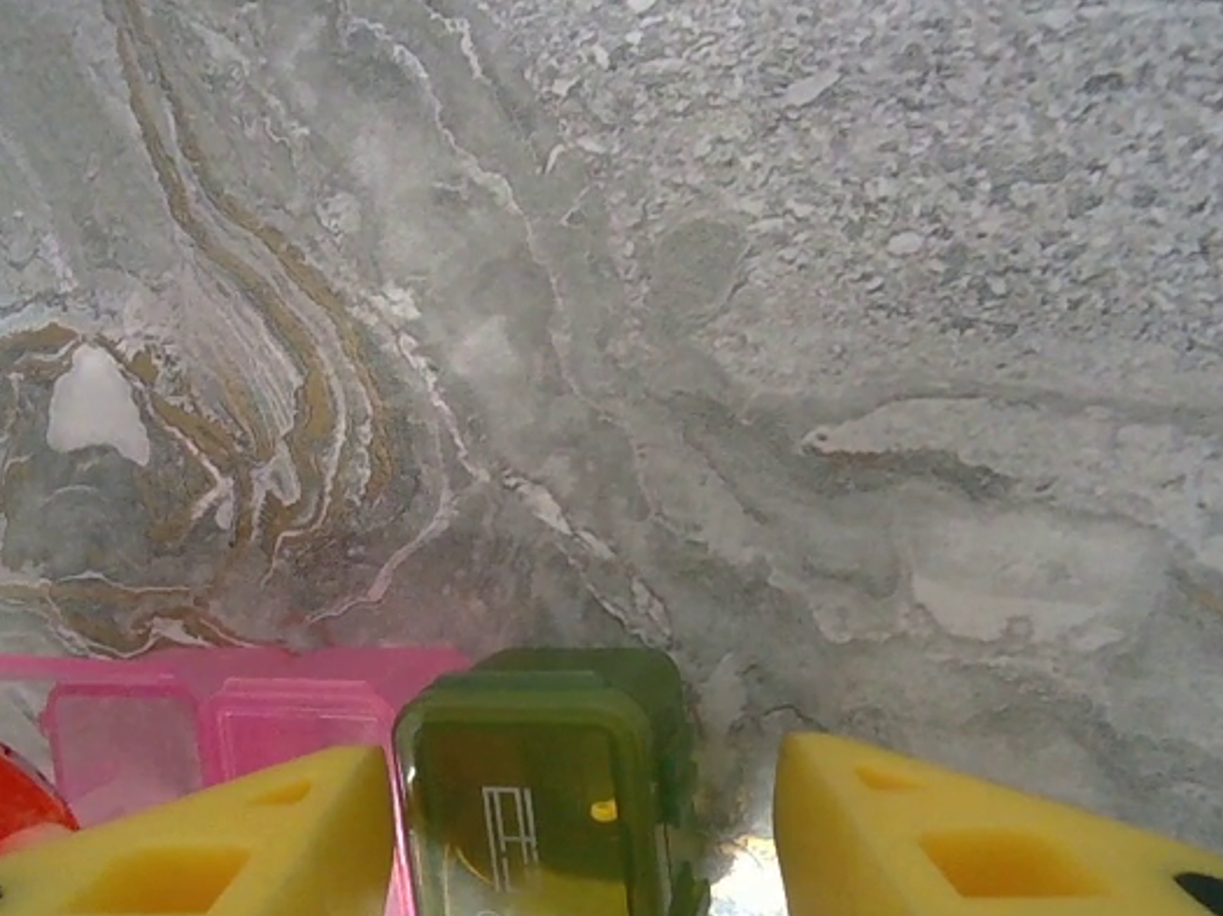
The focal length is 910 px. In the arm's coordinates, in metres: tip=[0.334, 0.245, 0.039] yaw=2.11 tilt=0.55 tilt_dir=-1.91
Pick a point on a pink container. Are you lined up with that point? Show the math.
Pink container: at (129, 735)
Spot straight below the gripper: (584, 783)
Gap right in the image: about -0.063 m
Gap up in the image: about -0.002 m
Image right, in the arm's axes = (cos(yaw), sin(yaw)) = (cos(2.11), sin(2.11)) = (-0.513, 0.858)
Image up, in the arm's axes = (-sin(yaw), cos(yaw)) = (-0.858, -0.513)
Move = gap right * image right + gap up * image up = -0.063 * (-0.513, 0.858) + (-0.002) * (-0.858, -0.513) = (0.034, -0.053) m
Goal = tip + move = (0.334, 0.245) + (0.034, -0.053) = (0.368, 0.192) m
Distance to move = sqrt(0.034^2 + (-0.053)^2) = 0.063 m
Lined up (within 0.02 m)? 0.063 >= 0.02, so no
